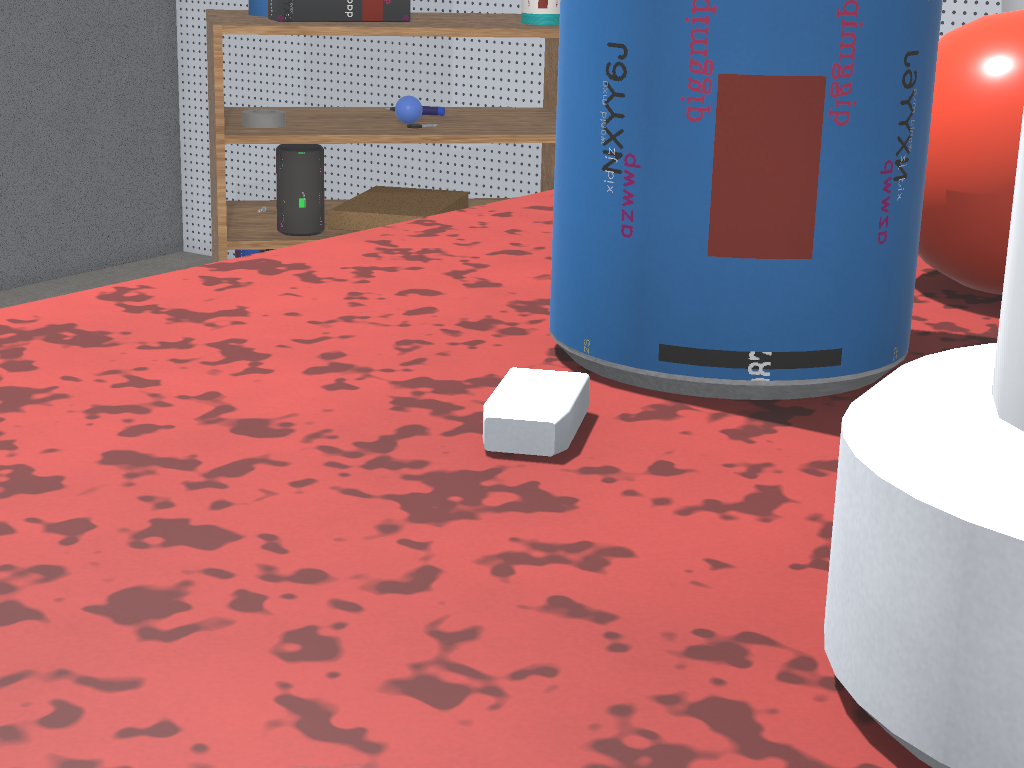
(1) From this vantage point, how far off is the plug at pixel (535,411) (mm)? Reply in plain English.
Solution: In camera coordinates, the plug at pixel (535,411) has a depth of 276 millimeters.
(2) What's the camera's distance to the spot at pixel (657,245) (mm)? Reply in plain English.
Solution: The picture puts the spot at pixel (657,245) at a depth of 304 millimeters.
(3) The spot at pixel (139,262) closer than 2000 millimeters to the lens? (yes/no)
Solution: No
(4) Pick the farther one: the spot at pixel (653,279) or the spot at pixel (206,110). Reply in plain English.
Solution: Of the pair the spot at pixel (653,279) and the spot at pixel (206,110), the one farther out is the spot at pixel (206,110).
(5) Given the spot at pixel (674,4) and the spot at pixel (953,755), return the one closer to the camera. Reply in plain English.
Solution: Of the spot at pixel (674,4) and the spot at pixel (953,755), the one in front from the camera's view is the spot at pixel (953,755).
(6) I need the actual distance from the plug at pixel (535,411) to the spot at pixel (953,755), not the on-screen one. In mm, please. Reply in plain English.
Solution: Measured point to point, the plug at pixel (535,411) and the spot at pixel (953,755) are 119 millimeters apart.
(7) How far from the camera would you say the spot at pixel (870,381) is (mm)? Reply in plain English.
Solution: The z-distance from the camera to the spot at pixel (870,381) is 321 millimeters.
